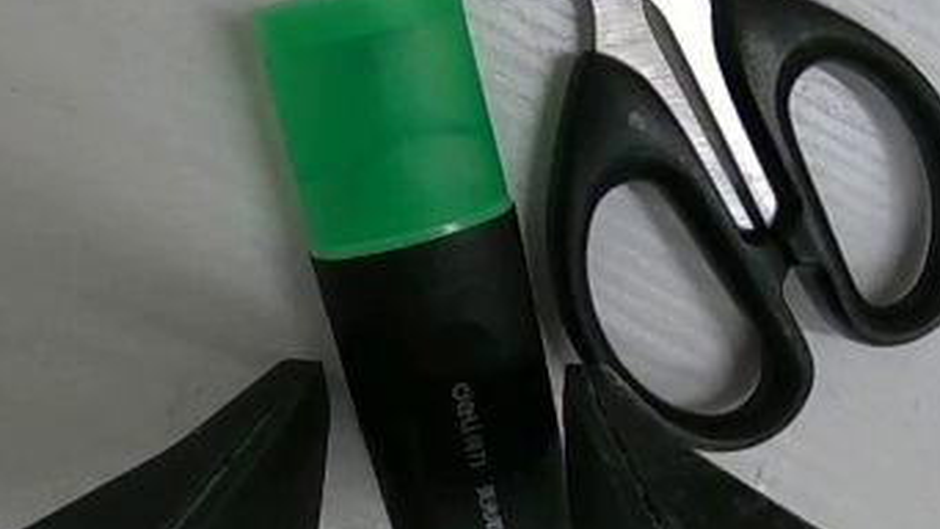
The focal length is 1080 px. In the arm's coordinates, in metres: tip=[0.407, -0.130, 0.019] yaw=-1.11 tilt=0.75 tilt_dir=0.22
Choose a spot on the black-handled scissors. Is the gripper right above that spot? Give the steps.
Black-handled scissors: pixel (679, 97)
Spot straight below the gripper: (439, 383)
Error right in the picture ≈ 0.033 m
Error up in the picture ≈ 0.039 m
Picture right, in the arm's axes = (cos(yaw), sin(yaw)) = (cos(-1.11), sin(-1.11)) = (0.445, -0.896)
Picture up, in the arm's axes = (-sin(yaw), cos(yaw)) = (0.896, 0.445)
Move = error right × picture right + error up × picture up = 0.033 × (0.445, -0.896) + 0.039 × (0.896, 0.445) = (0.050, -0.012) m
New position = tip + move = (0.407, -0.130) + (0.050, -0.012) = (0.457, -0.142) m
Distance to move = √(0.050² + (-0.012)²) = 0.051 m
Lined up (within 0.02 m)? 0.051 ≥ 0.02, so no
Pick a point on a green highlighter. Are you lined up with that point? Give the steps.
Green highlighter: pixel (373, 73)
Spot straight below the gripper: (439, 383)
Error right in the picture ≈ -0.009 m
Error up in the picture ≈ 0.042 m
Picture right, in the arm's axes = (cos(yaw), sin(yaw)) = (cos(-1.11), sin(-1.11)) = (0.445, -0.896)
Picture up, in the arm's axes = (-sin(yaw), cos(yaw)) = (0.896, 0.445)
Move = error right × picture right + error up × picture up = -0.009 × (0.445, -0.896) + 0.042 × (0.896, 0.445) = (0.034, 0.027) m
New position = tip + move = (0.407, -0.130) + (0.034, 0.027) = (0.441, -0.103) m
Distance to move = √(0.034² + 0.027²) = 0.043 m
Lined up (within 0.02 m)? 0.043 ≥ 0.02, so no
